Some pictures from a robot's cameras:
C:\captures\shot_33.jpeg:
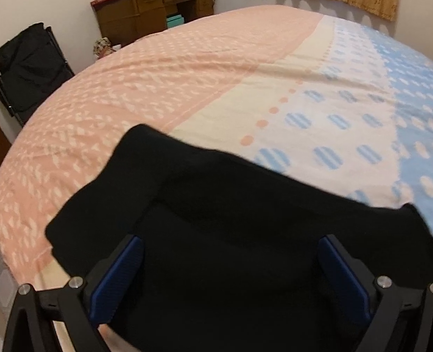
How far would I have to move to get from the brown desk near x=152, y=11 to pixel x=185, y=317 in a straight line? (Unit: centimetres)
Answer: 186 centimetres
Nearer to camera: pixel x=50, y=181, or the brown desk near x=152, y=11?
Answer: Pixel x=50, y=181
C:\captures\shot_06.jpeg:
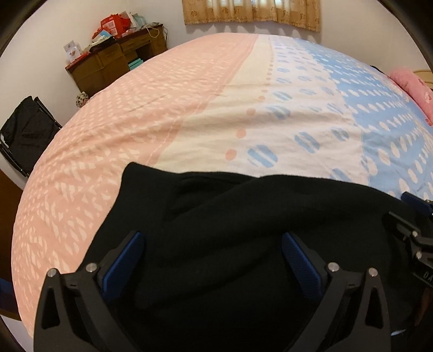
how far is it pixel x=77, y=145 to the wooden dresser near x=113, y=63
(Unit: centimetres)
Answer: 151 centimetres
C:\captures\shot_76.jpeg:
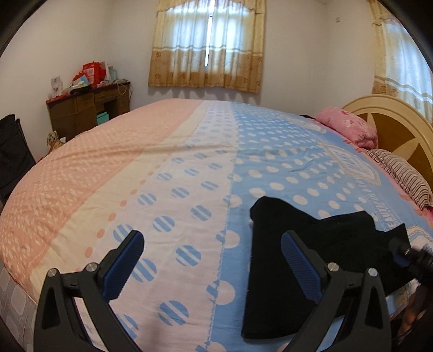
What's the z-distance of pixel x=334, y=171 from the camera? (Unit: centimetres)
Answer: 41 centimetres
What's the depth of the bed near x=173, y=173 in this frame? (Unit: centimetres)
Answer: 32 centimetres
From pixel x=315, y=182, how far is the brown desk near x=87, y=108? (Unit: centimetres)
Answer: 196 centimetres
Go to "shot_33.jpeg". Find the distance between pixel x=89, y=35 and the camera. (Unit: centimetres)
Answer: 134 centimetres
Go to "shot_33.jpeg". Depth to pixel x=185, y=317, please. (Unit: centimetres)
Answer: 9 centimetres
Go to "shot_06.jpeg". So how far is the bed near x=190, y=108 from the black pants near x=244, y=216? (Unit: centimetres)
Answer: 16 centimetres
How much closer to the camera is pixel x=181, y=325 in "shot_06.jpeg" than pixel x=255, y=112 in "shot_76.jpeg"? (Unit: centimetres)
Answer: 95 centimetres
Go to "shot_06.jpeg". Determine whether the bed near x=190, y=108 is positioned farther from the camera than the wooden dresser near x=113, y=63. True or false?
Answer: False
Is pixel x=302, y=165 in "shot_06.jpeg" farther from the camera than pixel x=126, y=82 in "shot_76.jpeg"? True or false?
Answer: False
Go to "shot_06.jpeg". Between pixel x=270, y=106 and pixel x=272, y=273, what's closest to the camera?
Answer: Pixel x=272, y=273
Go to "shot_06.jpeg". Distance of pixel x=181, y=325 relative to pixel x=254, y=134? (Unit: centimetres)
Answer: 18 centimetres
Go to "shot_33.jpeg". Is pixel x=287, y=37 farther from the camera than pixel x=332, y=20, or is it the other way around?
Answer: Pixel x=332, y=20
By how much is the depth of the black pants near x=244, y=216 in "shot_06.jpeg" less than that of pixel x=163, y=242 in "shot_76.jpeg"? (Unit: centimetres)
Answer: 9 centimetres
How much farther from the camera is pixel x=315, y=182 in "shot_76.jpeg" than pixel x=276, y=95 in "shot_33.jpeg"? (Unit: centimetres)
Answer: 10 centimetres
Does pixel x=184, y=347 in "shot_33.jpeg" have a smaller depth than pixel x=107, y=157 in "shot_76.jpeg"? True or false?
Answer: True
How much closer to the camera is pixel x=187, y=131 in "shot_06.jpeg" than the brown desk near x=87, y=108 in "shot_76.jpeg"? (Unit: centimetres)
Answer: 106 centimetres
